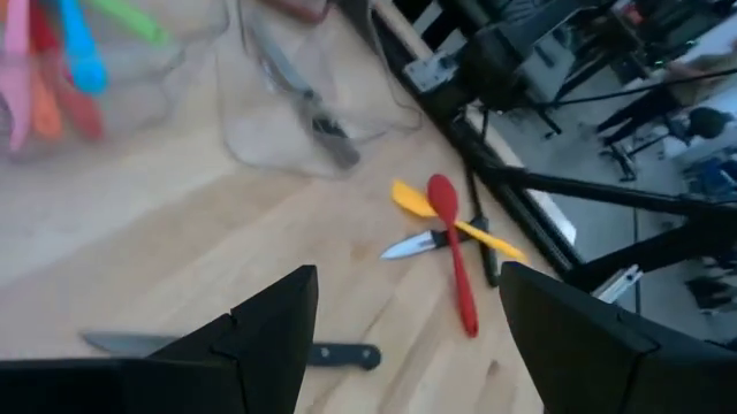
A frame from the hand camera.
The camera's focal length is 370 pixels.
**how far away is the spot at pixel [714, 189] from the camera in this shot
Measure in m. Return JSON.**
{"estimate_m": 4.200}

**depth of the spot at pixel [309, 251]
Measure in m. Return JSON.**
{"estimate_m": 0.342}

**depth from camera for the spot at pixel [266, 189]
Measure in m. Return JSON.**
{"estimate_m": 0.345}

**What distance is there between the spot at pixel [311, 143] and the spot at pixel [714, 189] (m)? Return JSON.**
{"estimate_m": 5.495}

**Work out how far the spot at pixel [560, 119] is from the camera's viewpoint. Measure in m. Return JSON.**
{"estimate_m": 3.812}

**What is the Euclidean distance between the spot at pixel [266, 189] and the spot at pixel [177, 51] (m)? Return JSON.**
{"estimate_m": 0.163}

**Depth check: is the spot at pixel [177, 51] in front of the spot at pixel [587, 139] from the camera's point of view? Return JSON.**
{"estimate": true}

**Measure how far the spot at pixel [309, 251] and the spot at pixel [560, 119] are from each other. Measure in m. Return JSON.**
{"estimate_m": 4.124}

